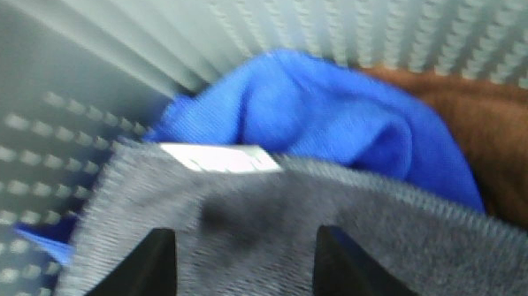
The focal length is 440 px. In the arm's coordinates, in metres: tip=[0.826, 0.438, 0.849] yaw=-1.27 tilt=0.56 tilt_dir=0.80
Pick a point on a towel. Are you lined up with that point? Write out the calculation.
Towel: pixel (254, 261)
Spot straight below the gripper: (265, 248)
Error right in the picture ≈ -0.004 m
Error up in the picture ≈ -0.005 m
Picture right, in the arm's axes = (cos(yaw), sin(yaw)) = (cos(-1.27), sin(-1.27)) = (0.296, -0.955)
Picture up, in the arm's axes = (-sin(yaw), cos(yaw)) = (0.955, 0.296)
Move = error right × picture right + error up × picture up = -0.004 × (0.296, -0.955) + (-0.005) × (0.955, 0.296) = (-0.006, 0.002) m
Goal = tip + move = (0.826, 0.438) + (-0.006, 0.002) = (0.820, 0.440) m
Distance to move = √((-0.006)² + 0.002²) = 0.006 m
Lined up (within 0.02 m)? 0.006 < 0.02, so yes
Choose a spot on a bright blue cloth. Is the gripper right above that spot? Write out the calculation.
Bright blue cloth: pixel (332, 119)
Spot straight below the gripper: (265, 248)
Error right in the picture ≈ 0.022 m
Error up in the picture ≈ 0.045 m
Picture right, in the arm's axes = (cos(yaw), sin(yaw)) = (cos(-1.27), sin(-1.27)) = (0.296, -0.955)
Picture up, in the arm's axes = (-sin(yaw), cos(yaw)) = (0.955, 0.296)
Move = error right × picture right + error up × picture up = 0.022 × (0.296, -0.955) + 0.045 × (0.955, 0.296) = (0.049, -0.008) m
Goal = tip + move = (0.826, 0.438) + (0.049, -0.008) = (0.875, 0.430) m
Distance to move = √(0.049² + (-0.008)²) = 0.050 m
Lined up (within 0.02 m)? 0.050 ≥ 0.02, so no
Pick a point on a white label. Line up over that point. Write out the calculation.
White label: pixel (219, 158)
Spot straight below the gripper: (265, 248)
Error right in the picture ≈ -0.015 m
Error up in the picture ≈ 0.030 m
Picture right, in the arm's axes = (cos(yaw), sin(yaw)) = (cos(-1.27), sin(-1.27)) = (0.296, -0.955)
Picture up, in the arm's axes = (-sin(yaw), cos(yaw)) = (0.955, 0.296)
Move = error right × picture right + error up × picture up = -0.015 × (0.296, -0.955) + 0.030 × (0.955, 0.296) = (0.024, 0.023) m
Goal = tip + move = (0.826, 0.438) + (0.024, 0.023) = (0.850, 0.461) m
Distance to move = √(0.024² + 0.023²) = 0.033 m
Lined up before moving (within 0.02 m)? 0.033 ≥ 0.02, so no
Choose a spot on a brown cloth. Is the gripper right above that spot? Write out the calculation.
Brown cloth: pixel (474, 119)
Spot straight below the gripper: (265, 248)
Error right in the picture ≈ 0.074 m
Error up in the picture ≈ 0.048 m
Picture right, in the arm's axes = (cos(yaw), sin(yaw)) = (cos(-1.27), sin(-1.27)) = (0.296, -0.955)
Picture up, in the arm's axes = (-sin(yaw), cos(yaw)) = (0.955, 0.296)
Move = error right × picture right + error up × picture up = 0.074 × (0.296, -0.955) + 0.048 × (0.955, 0.296) = (0.068, -0.056) m
Goal = tip + move = (0.826, 0.438) + (0.068, -0.056) = (0.894, 0.382) m
Distance to move = √(0.068² + (-0.056)²) = 0.088 m
Lined up (within 0.02 m)? 0.088 ≥ 0.02, so no
